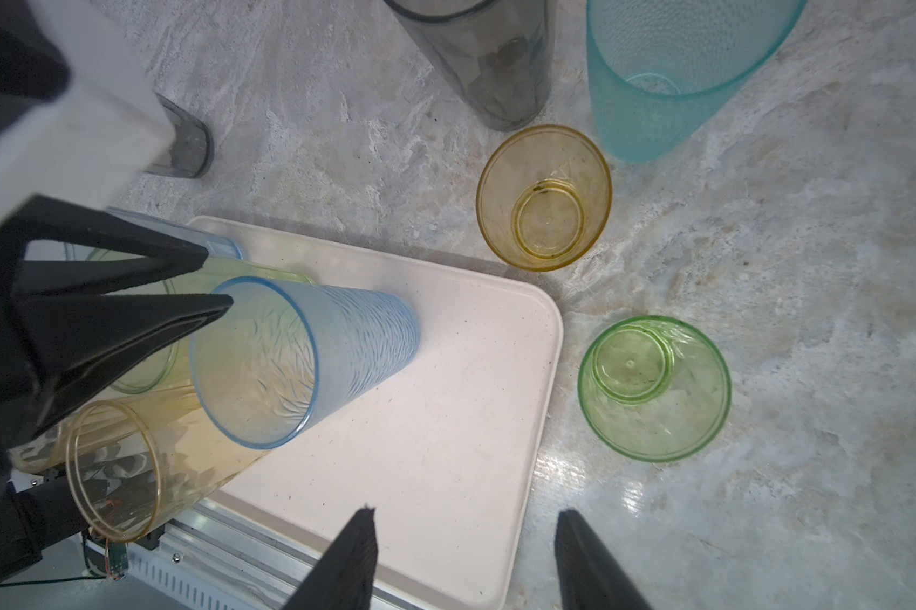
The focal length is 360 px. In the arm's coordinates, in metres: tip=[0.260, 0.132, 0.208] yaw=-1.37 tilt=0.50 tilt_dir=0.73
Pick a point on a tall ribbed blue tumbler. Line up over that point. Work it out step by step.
Tall ribbed blue tumbler: at (647, 102)
Spot straight below the gripper: (541, 382)
Gap right in the image ~ 0.053 m
Gap up in the image ~ 0.138 m
Image right, in the arm's axes = (cos(yaw), sin(yaw)) = (cos(-1.37), sin(-1.37)) = (0.199, -0.980)
Image up, in the arm's axes = (-sin(yaw), cos(yaw)) = (0.980, 0.199)
Move = gap right * image right + gap up * image up = 0.053 * (0.199, -0.980) + 0.138 * (0.980, 0.199) = (0.146, -0.024) m
New position = tip + move = (0.260, 0.132) + (0.146, -0.024) = (0.406, 0.108) m
Length of the move = sqrt(0.146**2 + (-0.024)**2) = 0.148 m
Lined up to begin with (within 0.02 m)? 0.148 >= 0.02, so no
